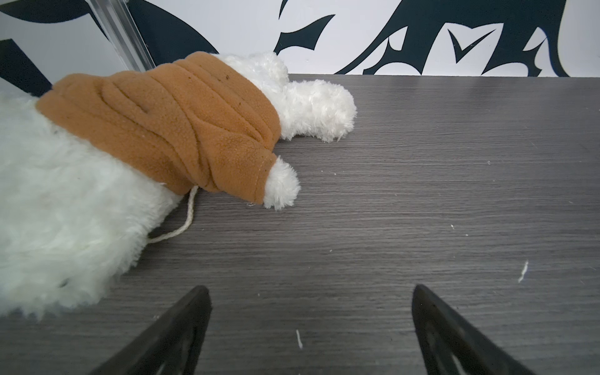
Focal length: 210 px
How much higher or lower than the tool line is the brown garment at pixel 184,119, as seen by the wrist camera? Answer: 0.057 m up
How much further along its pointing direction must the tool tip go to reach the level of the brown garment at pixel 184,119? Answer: about 0.093 m
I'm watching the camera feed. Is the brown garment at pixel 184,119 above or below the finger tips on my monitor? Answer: above
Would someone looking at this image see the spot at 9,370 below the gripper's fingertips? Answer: yes
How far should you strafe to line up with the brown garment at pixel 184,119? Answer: 0.088 m left
